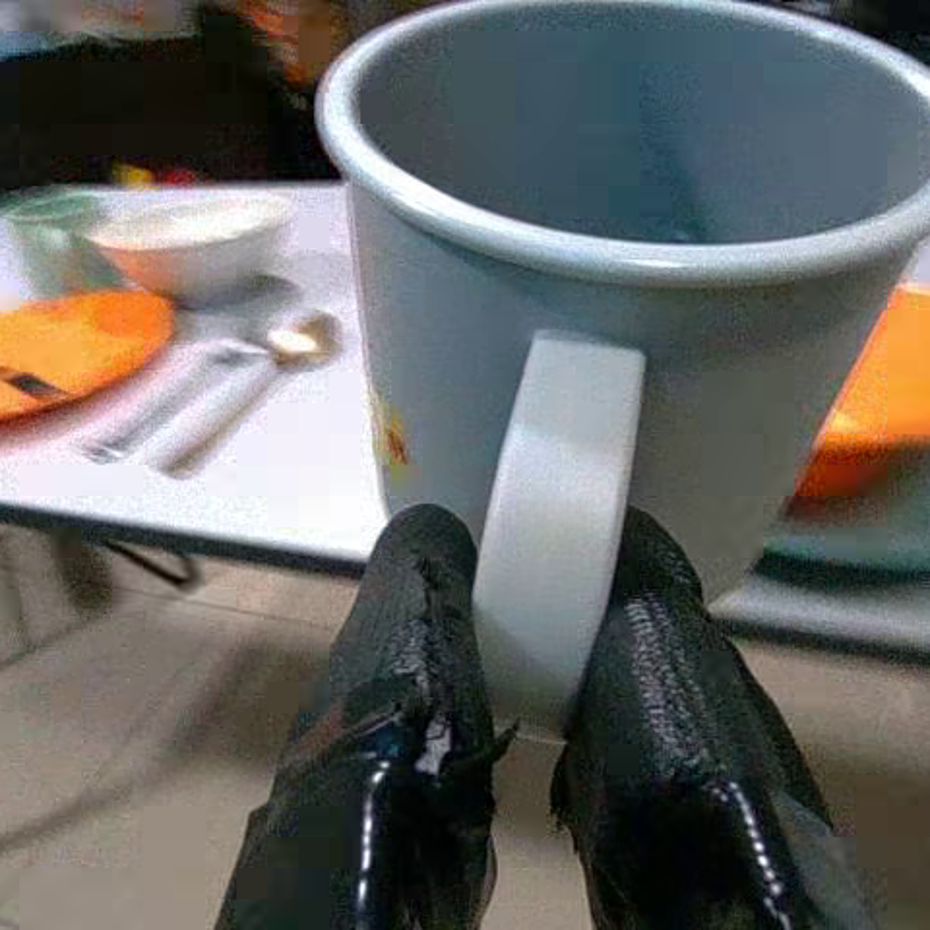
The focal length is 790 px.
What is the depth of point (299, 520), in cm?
36.8
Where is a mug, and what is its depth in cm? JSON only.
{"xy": [640, 217], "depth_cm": 15.3}
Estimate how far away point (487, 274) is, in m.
0.087
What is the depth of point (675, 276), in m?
0.077
